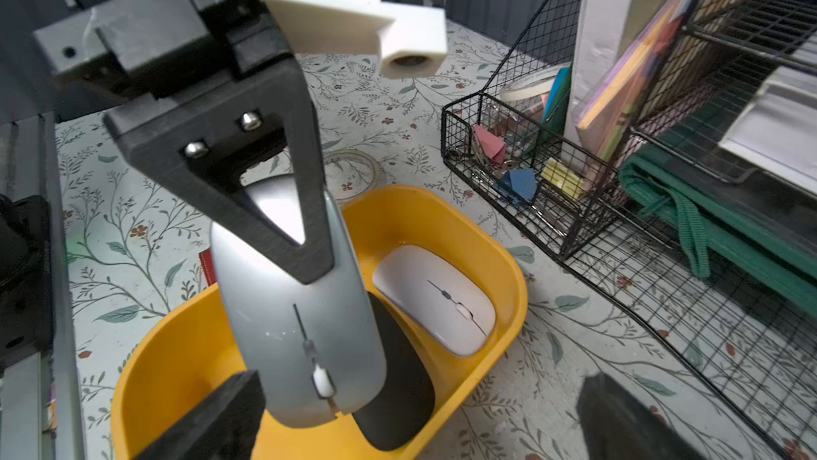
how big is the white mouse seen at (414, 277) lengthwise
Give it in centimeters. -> 10.6 cm
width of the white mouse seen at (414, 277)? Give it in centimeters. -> 5.4 cm
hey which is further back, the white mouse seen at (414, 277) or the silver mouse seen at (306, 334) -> the white mouse
